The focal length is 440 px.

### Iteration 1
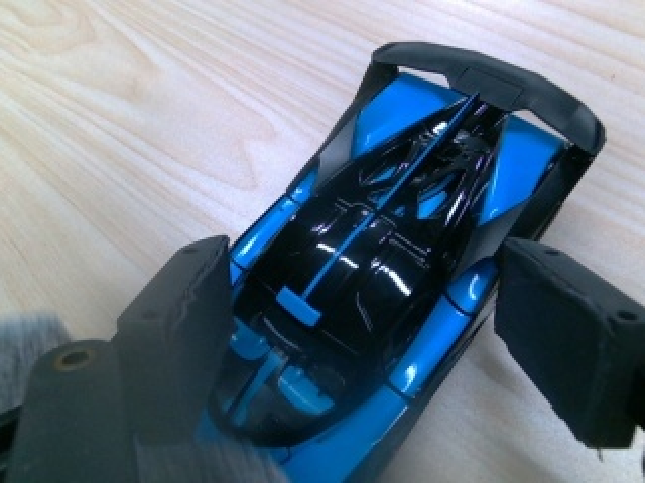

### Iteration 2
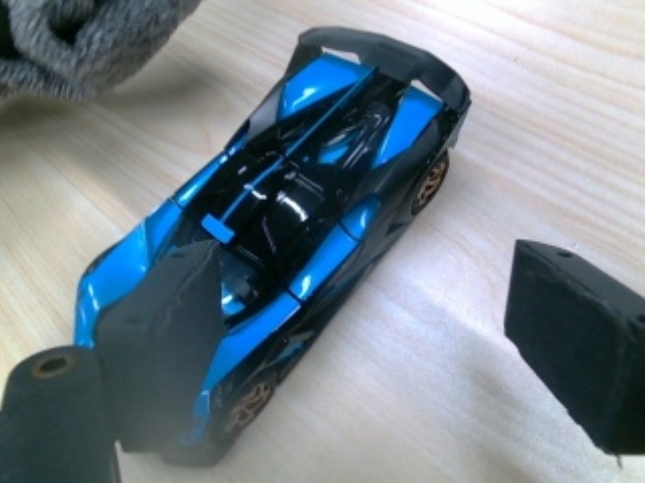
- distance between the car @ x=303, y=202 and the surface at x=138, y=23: 9.4cm
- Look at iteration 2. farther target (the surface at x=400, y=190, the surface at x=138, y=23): the surface at x=138, y=23
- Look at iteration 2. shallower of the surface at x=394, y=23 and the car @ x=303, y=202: the car @ x=303, y=202
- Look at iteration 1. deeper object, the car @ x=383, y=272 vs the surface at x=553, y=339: the car @ x=383, y=272
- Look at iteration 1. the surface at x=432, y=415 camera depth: 11.4cm
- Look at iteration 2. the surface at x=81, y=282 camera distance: 13.5cm
